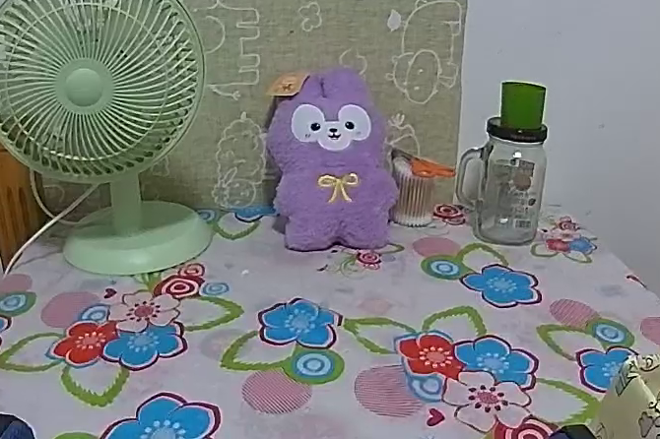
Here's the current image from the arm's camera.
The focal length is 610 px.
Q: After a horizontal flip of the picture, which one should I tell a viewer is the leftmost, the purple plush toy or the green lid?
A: the green lid
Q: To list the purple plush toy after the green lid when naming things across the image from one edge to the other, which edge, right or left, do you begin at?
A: right
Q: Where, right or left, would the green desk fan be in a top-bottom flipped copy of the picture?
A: left
